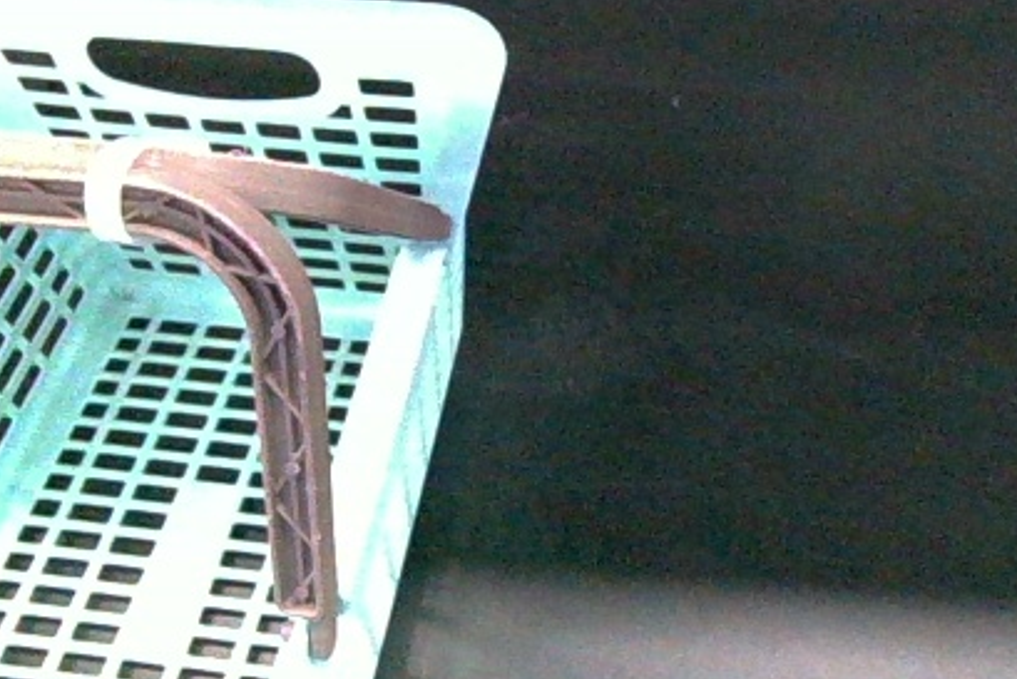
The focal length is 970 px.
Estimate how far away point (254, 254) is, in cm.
21.6
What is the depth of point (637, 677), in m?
0.457
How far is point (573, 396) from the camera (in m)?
0.529
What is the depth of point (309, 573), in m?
0.247
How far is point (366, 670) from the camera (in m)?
0.430
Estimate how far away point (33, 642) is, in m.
0.459
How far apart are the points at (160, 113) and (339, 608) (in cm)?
31.1
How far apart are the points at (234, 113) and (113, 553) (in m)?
0.227
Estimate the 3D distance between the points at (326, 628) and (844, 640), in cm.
28.2
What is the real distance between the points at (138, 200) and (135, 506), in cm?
36.2
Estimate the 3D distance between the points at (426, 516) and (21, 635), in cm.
20.1
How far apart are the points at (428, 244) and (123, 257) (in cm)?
31.9
